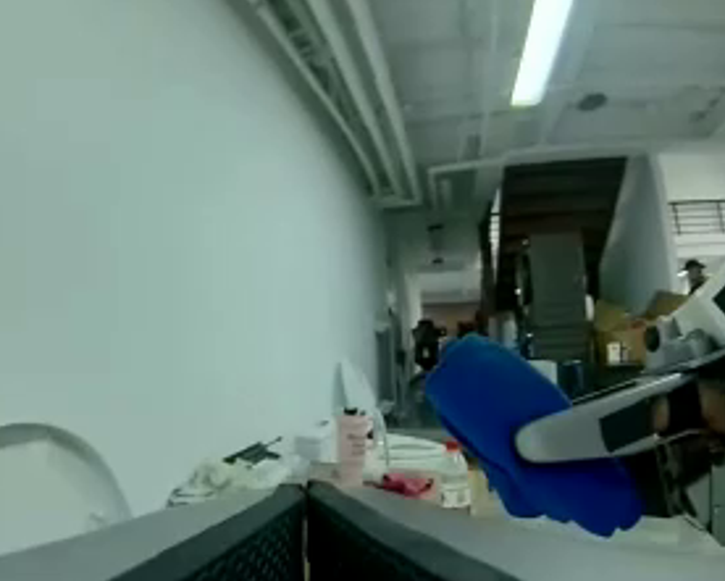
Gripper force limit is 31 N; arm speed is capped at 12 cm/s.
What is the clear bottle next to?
The blue item and a red-pink item

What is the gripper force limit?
31 N

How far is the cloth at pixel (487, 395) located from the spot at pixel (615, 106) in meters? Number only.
3.58

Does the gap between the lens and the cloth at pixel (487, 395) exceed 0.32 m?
No.

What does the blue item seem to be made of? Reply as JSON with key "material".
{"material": "fabric"}

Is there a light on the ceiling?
Yes, a long bright light is on the ceiling.

